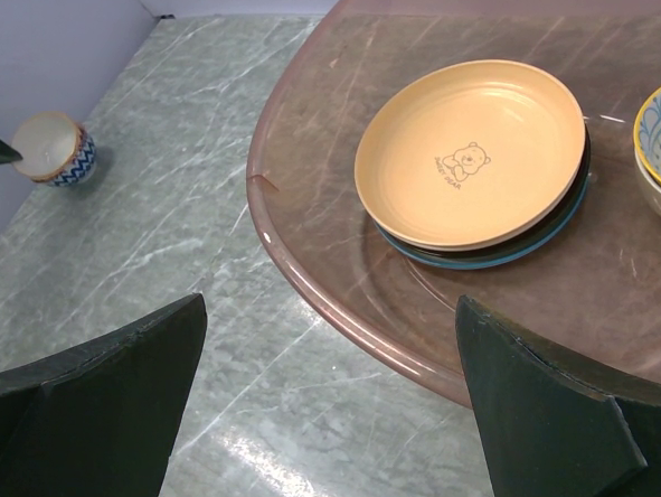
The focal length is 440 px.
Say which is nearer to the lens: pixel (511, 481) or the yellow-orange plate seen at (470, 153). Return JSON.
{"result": "pixel (511, 481)"}
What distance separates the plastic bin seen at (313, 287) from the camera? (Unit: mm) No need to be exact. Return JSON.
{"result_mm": 264}
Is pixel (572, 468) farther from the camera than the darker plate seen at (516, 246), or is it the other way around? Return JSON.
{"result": "darker plate seen at (516, 246)"}
